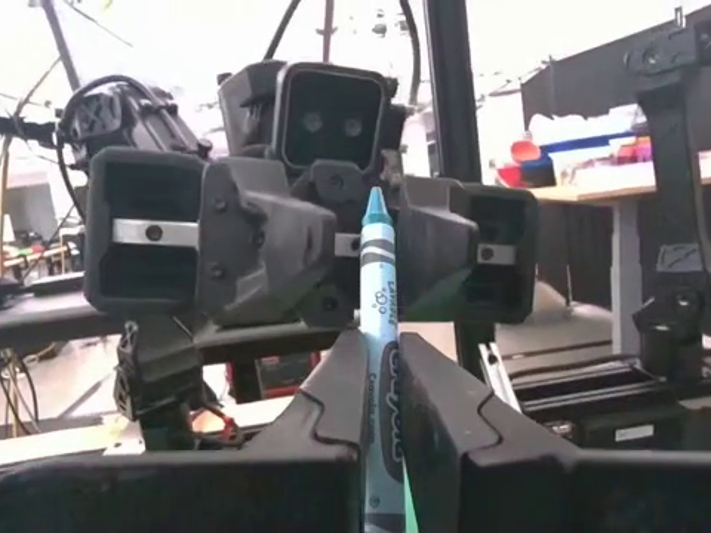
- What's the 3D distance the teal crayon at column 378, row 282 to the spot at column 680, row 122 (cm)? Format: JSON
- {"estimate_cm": 60.6}
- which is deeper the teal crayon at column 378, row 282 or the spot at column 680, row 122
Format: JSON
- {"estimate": "spot at column 680, row 122"}
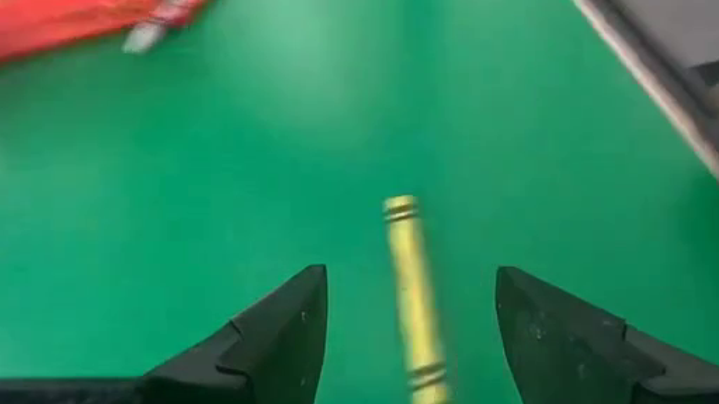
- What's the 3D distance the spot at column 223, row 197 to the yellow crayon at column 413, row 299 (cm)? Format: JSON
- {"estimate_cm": 9.3}
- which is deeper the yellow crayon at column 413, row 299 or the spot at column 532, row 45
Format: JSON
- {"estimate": "spot at column 532, row 45"}
